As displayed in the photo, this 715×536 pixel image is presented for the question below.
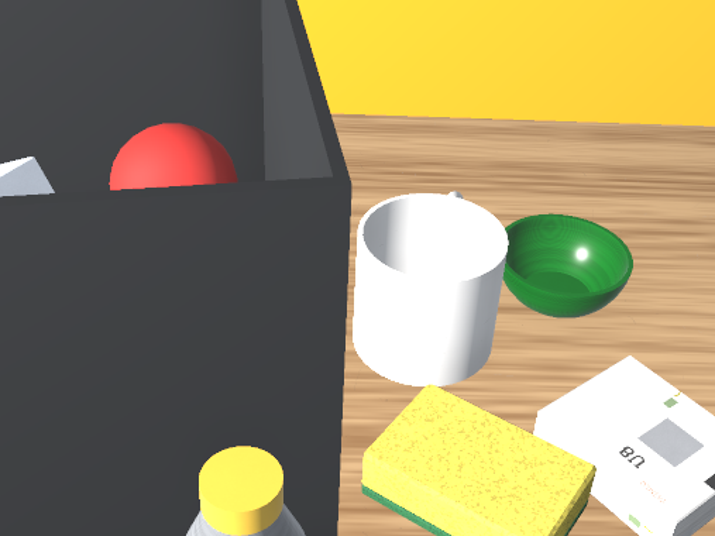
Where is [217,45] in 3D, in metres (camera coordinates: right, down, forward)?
(-0.088, -0.140, 0.638)

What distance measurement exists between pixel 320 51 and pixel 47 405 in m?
0.66

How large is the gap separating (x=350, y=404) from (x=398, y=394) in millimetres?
29

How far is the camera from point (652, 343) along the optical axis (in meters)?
0.63

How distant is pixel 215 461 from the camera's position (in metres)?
0.37

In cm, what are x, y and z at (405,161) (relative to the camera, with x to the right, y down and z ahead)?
(3.8, -8.3, 79.1)

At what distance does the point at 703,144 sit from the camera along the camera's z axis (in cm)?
83.0

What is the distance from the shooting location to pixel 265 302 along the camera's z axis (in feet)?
1.28

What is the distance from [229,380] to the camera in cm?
41.2

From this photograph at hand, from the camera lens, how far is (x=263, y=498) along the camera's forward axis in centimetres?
35.4

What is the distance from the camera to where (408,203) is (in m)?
0.61

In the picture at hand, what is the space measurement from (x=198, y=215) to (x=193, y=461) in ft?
0.42

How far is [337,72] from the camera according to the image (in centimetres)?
100.9
